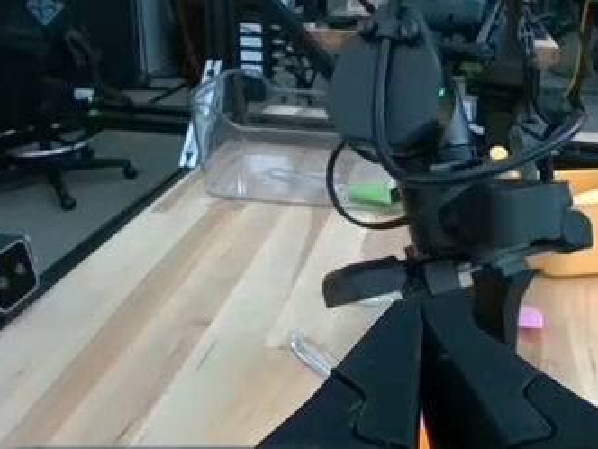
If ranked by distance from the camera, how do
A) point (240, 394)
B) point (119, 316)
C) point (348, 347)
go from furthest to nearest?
point (119, 316)
point (348, 347)
point (240, 394)

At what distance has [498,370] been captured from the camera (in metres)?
0.07

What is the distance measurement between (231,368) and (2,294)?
0.565 ft

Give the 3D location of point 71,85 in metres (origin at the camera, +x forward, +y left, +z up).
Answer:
(2.658, 0.959, 0.590)

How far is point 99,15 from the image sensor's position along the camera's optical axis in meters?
3.54

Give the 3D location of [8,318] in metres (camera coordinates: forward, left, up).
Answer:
(0.446, 0.205, -0.067)

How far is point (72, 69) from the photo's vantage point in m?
2.71

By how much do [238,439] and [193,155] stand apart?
456 mm

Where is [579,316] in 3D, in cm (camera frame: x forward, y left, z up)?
(43.1, -21.8, -7.2)

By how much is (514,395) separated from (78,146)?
10.555 feet

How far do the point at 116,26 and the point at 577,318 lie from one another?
3699mm

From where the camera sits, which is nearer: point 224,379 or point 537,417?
point 537,417

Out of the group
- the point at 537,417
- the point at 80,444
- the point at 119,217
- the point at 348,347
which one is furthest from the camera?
the point at 119,217

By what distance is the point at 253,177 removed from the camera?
0.63 m

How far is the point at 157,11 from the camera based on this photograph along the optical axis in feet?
13.09

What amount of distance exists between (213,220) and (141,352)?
203 mm

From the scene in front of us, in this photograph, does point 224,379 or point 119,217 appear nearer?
point 224,379

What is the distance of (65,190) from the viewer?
286.6cm

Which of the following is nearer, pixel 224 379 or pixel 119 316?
pixel 224 379

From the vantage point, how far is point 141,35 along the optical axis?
3855 mm

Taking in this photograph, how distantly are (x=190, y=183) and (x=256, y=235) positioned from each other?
150 millimetres

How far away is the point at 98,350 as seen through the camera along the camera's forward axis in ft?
1.36

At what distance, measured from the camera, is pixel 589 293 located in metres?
0.46
